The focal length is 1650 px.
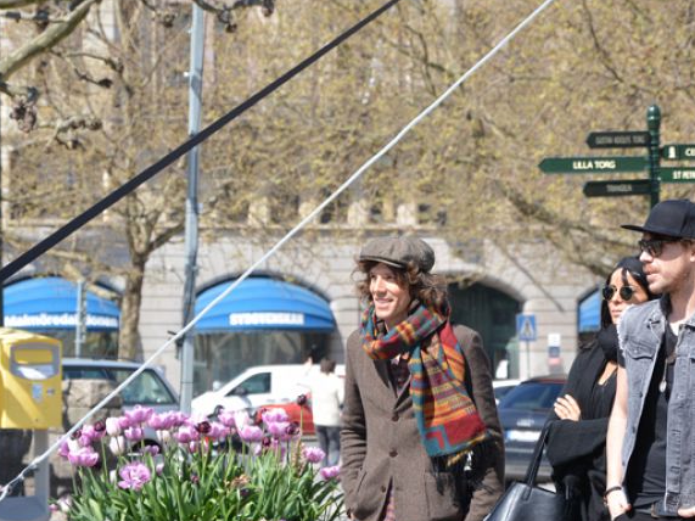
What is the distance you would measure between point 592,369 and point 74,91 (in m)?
21.1

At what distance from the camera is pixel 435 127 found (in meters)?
22.3

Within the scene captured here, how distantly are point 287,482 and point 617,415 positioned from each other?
135cm

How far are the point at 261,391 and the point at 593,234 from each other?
6783 mm

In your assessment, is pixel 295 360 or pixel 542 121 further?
pixel 295 360

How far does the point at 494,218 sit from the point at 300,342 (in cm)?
1604

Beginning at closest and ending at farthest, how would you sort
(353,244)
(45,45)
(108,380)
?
(45,45), (108,380), (353,244)

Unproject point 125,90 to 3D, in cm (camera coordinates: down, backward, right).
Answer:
(-269, -2603, -351)

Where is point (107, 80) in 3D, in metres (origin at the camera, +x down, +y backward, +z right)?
(-1.55, -14.20, -2.07)

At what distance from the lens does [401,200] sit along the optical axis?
24.7 metres

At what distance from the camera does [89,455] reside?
575 cm

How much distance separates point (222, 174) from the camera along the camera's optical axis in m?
27.7

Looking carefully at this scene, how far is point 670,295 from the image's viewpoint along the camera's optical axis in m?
4.65

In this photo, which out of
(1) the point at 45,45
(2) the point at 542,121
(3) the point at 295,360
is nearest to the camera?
(1) the point at 45,45

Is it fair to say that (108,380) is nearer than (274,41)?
Yes

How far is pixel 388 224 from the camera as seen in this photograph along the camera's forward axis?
30.7 meters

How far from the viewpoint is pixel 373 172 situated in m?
24.4

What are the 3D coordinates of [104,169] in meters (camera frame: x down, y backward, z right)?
(-1.46, -26.40, -3.92)

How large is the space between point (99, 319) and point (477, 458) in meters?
30.6

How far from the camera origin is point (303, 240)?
31509mm

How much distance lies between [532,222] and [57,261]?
9.21 meters

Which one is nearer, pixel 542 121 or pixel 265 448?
pixel 265 448

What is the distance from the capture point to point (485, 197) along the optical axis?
2281 cm
